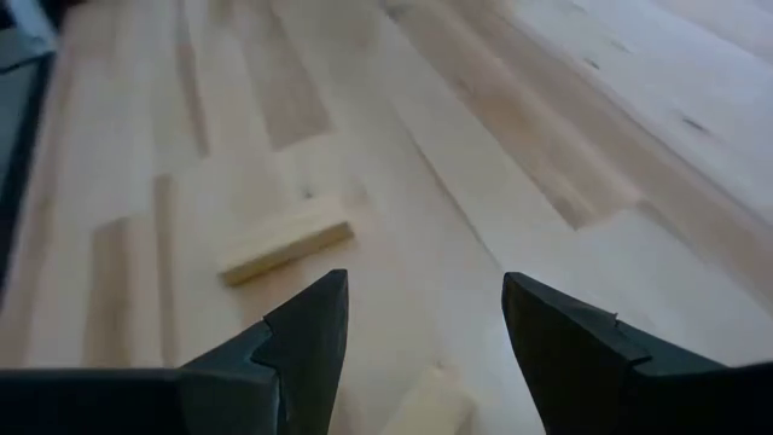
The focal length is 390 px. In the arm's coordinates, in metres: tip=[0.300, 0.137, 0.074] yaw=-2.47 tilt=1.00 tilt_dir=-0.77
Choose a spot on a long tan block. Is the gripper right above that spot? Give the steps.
Long tan block: pixel (298, 231)
Going straight down, the gripper lands at: (452, 367)
Gap right in the picture: about -0.076 m
Gap up in the picture: about 0.070 m
Picture right, in the arm's axes = (cos(yaw), sin(yaw)) = (cos(-2.47), sin(-2.47)) = (-0.783, -0.622)
Picture up, in the arm's axes = (-sin(yaw), cos(yaw)) = (0.622, -0.783)
Move = gap right * picture right + gap up * picture up = -0.076 * (-0.783, -0.622) + 0.070 * (0.622, -0.783) = (0.103, -0.008) m
Target = tip + move = (0.300, 0.137) + (0.103, -0.008) = (0.403, 0.129) m
Distance to move = sqrt(0.103^2 + (-0.008)^2) = 0.103 m
Lined up (within 0.02 m)? 0.103 >= 0.02, so no
